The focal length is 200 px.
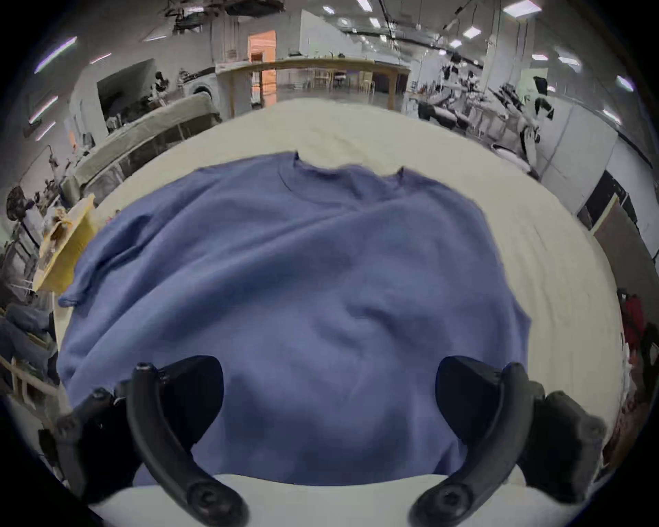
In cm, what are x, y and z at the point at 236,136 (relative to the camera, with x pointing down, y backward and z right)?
(-30.2, -36.3, -22.1)

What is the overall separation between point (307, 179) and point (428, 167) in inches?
8.37

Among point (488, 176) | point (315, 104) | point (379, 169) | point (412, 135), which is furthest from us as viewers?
point (315, 104)

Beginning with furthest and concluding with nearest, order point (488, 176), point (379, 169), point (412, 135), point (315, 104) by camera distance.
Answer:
point (315, 104) → point (412, 135) → point (488, 176) → point (379, 169)

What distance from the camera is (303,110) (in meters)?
0.521

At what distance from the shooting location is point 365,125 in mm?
418

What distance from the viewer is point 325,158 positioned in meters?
0.269

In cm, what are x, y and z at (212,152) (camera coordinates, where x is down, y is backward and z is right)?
(-22.7, -30.8, -23.7)

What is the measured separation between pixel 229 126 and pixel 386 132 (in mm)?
452

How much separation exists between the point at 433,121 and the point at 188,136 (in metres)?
3.522

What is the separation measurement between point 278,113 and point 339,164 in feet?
1.560

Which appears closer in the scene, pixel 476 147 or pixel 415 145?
pixel 415 145

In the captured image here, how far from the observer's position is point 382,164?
0.881 feet

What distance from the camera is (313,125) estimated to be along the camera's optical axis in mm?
394

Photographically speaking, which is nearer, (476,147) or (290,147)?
(290,147)

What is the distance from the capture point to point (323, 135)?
34.4 cm

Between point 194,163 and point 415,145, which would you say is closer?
point 194,163

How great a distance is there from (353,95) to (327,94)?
0.762 m

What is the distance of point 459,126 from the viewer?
2.915 metres

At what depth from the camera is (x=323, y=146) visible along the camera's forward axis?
300 mm

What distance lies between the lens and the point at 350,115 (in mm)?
492

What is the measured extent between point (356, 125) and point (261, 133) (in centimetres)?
23.5

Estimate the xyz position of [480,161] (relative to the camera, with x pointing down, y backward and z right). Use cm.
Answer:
(-29.1, -39.3, 42.4)
